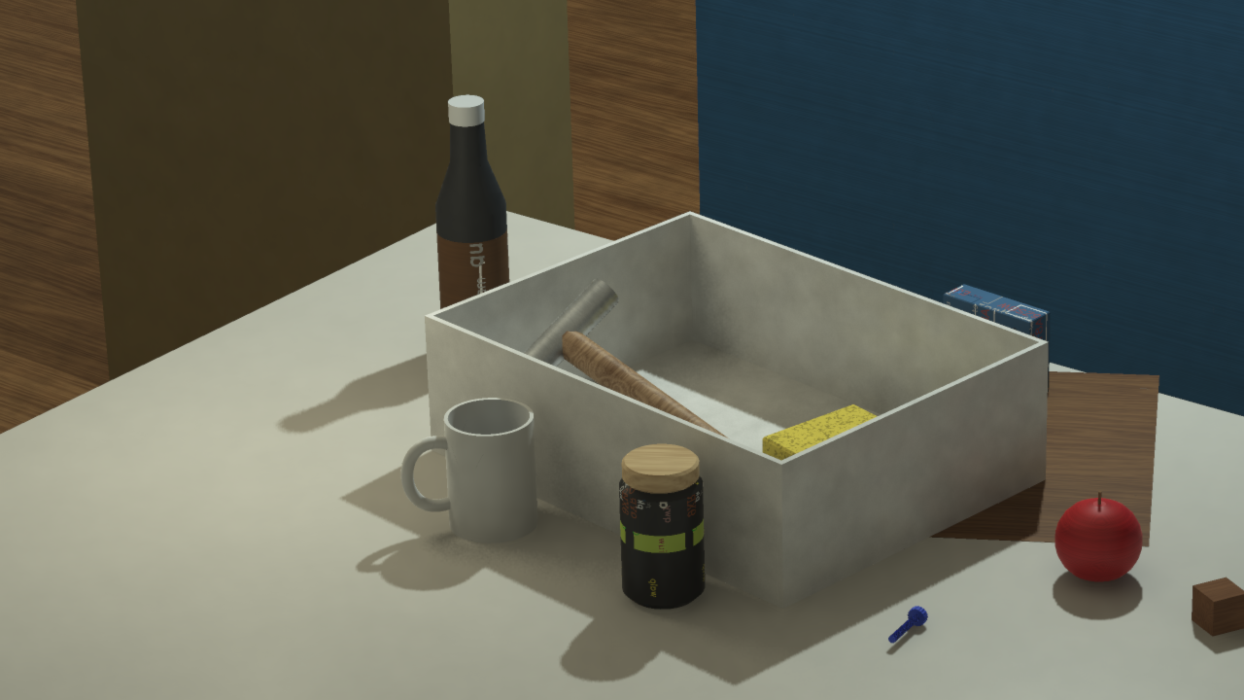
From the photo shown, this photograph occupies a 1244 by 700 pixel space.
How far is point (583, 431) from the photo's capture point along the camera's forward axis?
3.048 m

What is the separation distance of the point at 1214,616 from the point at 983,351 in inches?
13.75

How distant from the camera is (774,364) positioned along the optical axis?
331.4 cm

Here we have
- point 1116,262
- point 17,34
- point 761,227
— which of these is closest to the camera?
point 1116,262

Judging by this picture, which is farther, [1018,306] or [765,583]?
[1018,306]

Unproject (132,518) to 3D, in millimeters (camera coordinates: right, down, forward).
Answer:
(-387, 134, 3105)

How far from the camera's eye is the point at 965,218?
3.793 metres

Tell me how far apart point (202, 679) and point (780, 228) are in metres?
1.233

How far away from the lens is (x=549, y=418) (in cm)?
307.5

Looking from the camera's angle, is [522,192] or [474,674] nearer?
[474,674]

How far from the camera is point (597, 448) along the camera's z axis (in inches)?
119.79

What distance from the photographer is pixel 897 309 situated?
3.182 m

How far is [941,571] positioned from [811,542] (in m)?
0.115

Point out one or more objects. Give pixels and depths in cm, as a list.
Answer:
- mug (483, 471): 302.4 cm
- block (1218, 607): 287.2 cm

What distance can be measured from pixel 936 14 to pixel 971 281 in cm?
27.0

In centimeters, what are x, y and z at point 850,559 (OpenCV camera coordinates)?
(17.4, 15.9, 297.7)

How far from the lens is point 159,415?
10.760ft

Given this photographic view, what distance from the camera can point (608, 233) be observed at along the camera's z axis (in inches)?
219.04
